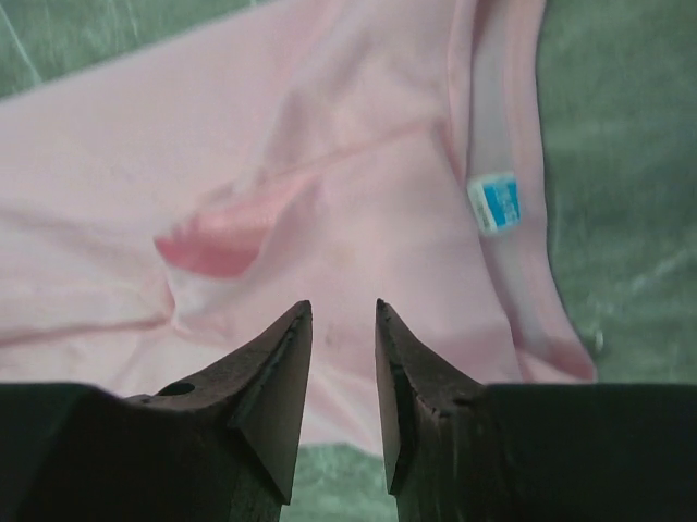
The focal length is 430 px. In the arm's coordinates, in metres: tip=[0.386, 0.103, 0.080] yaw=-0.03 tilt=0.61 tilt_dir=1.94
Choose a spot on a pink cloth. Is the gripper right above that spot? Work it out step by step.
Pink cloth: at (308, 136)
Where the gripper would land: (383, 255)
Offset right in the image ≈ -0.037 m
Offset up in the image ≈ 0.056 m
Image right, in the arm's axes = (cos(yaw), sin(yaw)) = (cos(-0.03), sin(-0.03)) = (1.000, -0.030)
Image up, in the arm's axes = (-sin(yaw), cos(yaw)) = (0.030, 1.000)
Move = offset right × image right + offset up × image up = -0.037 × (1.000, -0.030) + 0.056 × (0.030, 1.000) = (-0.035, 0.057) m
New position = tip + move = (0.386, 0.103) + (-0.035, 0.057) = (0.351, 0.160) m
Length of the move = √((-0.035)² + 0.057²) = 0.067 m
Lined up (within 0.02 m)? 0.067 ≥ 0.02, so no
